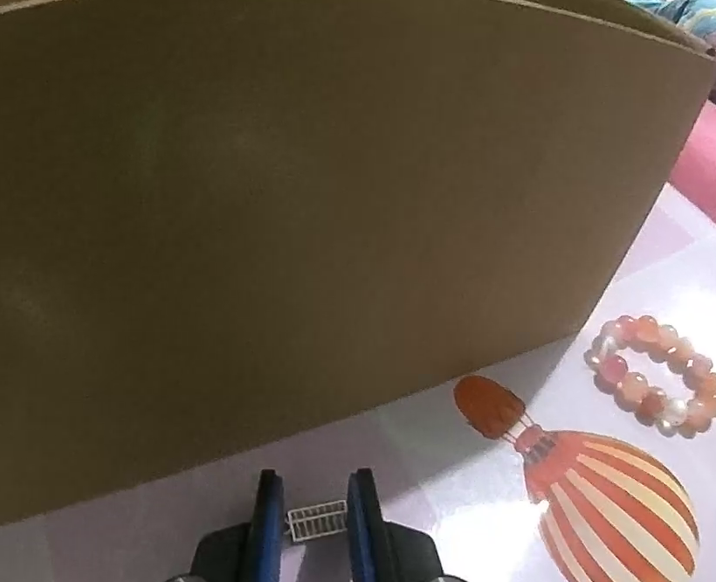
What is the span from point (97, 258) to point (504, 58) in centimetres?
6.9

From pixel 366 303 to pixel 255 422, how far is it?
40 mm

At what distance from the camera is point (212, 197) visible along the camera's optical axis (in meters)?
0.07

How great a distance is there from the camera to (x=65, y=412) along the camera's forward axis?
0.285 ft

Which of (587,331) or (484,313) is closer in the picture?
(484,313)

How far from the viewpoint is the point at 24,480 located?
93 millimetres

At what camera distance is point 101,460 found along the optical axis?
0.10 meters

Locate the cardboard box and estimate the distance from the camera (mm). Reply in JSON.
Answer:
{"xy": [133, 254], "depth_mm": 72}

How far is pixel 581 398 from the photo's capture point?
163 mm

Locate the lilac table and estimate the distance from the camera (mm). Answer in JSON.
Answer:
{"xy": [700, 263], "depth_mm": 224}

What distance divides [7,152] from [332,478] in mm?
105

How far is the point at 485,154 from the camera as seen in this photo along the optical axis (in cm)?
9.5

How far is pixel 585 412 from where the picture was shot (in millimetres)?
159

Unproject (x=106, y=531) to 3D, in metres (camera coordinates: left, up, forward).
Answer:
(0.058, -0.055, 0.107)

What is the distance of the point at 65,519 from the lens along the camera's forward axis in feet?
0.35

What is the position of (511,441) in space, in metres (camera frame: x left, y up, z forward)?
(-0.045, -0.042, 0.146)

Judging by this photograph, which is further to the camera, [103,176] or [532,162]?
[532,162]

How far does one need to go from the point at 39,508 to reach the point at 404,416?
99 mm
